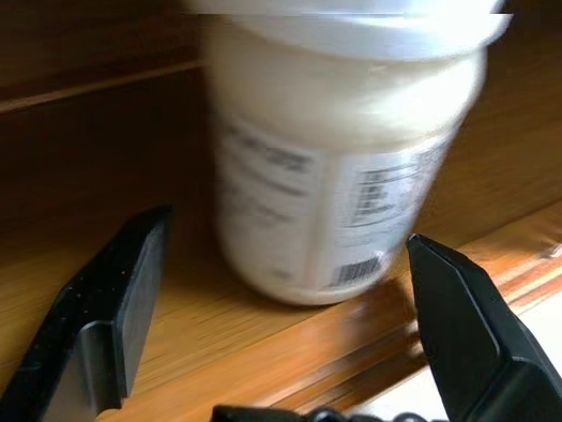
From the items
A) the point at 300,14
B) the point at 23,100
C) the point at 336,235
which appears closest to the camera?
the point at 300,14

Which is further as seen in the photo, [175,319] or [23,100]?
[23,100]

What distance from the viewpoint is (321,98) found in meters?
0.070

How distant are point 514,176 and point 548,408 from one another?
0.345 feet

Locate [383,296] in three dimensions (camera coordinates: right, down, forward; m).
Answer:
(0.028, 0.023, 0.117)

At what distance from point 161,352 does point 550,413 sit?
8.3cm

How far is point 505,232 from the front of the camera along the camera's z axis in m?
0.139

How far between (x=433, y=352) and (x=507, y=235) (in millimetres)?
61

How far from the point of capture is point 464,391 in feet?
0.275

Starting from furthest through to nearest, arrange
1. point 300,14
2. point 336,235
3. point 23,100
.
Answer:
point 23,100
point 336,235
point 300,14

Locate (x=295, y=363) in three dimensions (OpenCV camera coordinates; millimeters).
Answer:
(4, 39, 110)

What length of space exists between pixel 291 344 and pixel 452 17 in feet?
0.277

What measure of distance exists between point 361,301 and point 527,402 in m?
0.050

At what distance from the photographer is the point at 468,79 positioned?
83mm

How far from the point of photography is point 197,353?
10.8 centimetres

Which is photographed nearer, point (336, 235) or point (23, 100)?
point (336, 235)

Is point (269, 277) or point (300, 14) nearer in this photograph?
point (300, 14)

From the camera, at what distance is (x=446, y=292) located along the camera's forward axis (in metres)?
0.092

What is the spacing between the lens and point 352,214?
90 millimetres

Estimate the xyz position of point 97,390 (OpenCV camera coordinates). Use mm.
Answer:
(-33, 32, 75)

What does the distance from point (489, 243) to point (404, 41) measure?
0.310ft

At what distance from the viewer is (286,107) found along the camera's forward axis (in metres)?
0.073

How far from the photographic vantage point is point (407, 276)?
0.126 m
